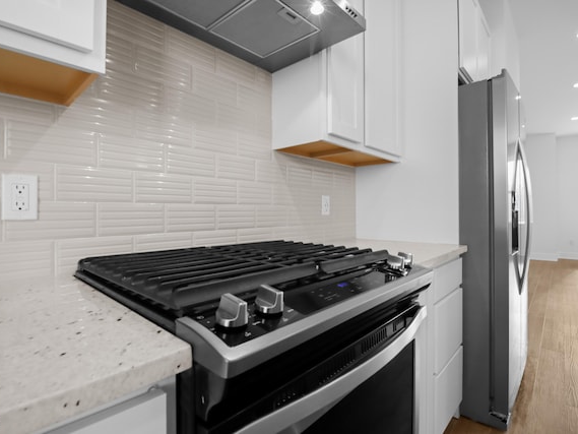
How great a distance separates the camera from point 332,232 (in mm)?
2004

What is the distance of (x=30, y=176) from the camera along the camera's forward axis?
90 cm

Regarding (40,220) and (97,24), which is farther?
(40,220)

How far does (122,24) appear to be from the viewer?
42.5 inches

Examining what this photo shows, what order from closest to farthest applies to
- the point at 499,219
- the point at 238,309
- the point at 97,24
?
the point at 238,309 → the point at 97,24 → the point at 499,219

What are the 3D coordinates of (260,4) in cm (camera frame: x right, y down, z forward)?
(-9, -69, 104)

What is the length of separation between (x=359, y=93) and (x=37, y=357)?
157 centimetres

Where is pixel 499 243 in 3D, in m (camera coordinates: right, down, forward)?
(1.08, 0.14, 1.62)

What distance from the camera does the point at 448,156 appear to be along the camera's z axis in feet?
5.96

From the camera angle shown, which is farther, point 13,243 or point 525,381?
point 525,381

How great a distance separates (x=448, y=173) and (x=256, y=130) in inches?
44.1

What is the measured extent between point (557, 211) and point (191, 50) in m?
8.37

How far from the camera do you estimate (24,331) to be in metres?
0.52

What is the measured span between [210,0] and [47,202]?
2.61ft

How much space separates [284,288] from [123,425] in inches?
15.3

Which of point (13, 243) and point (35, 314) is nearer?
point (35, 314)

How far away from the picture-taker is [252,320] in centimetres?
53

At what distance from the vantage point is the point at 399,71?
1934 millimetres

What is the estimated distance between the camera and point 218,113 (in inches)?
53.7

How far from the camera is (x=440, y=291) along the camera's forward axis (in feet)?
4.70

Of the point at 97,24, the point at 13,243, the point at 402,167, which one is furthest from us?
the point at 402,167

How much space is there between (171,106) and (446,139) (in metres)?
1.49

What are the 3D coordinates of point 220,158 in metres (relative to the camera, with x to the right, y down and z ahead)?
(-0.29, -0.25, 1.37)
